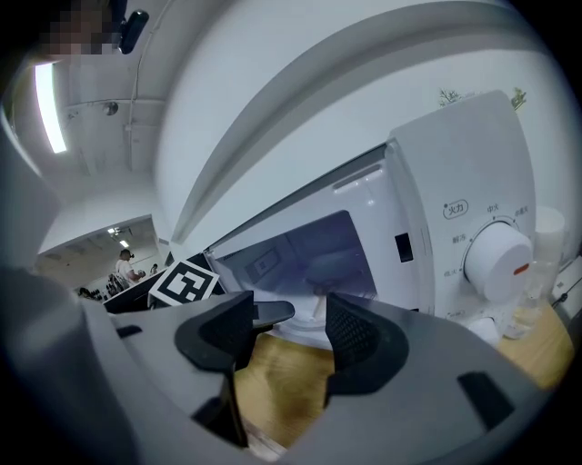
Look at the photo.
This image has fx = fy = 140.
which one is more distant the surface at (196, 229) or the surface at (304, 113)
The surface at (196, 229).
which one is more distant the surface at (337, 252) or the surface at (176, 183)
The surface at (176, 183).
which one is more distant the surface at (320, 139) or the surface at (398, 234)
The surface at (320, 139).
